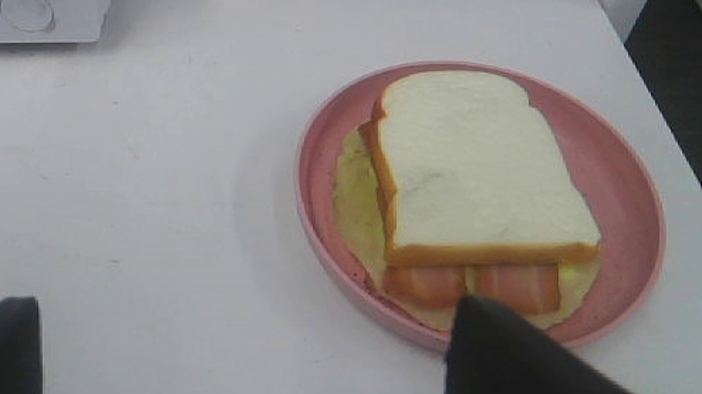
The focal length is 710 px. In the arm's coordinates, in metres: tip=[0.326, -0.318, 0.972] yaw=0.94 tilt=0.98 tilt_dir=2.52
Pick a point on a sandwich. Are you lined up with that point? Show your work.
Sandwich: pixel (472, 191)
Spot straight below the gripper: below the picture
Gap right in the picture ≈ 0.125 m
Gap up in the picture ≈ 0.165 m
Picture right, in the arm's axes = (cos(yaw), sin(yaw)) = (cos(0.94), sin(0.94)) = (0.590, 0.808)
Picture up, in the arm's axes = (-sin(yaw), cos(yaw)) = (-0.808, 0.590)
Move = gap right · picture right + gap up · picture up = 0.125 · (0.590, 0.808) + 0.165 · (-0.808, 0.590) = (-0.060, 0.198) m
Target = tip + move = (0.326, -0.318) + (-0.060, 0.198) = (0.266, -0.120) m
Distance to move = √((-0.060)² + 0.198²) = 0.207 m
Lined up (within 0.02 m)? 0.207 ≥ 0.02, so no
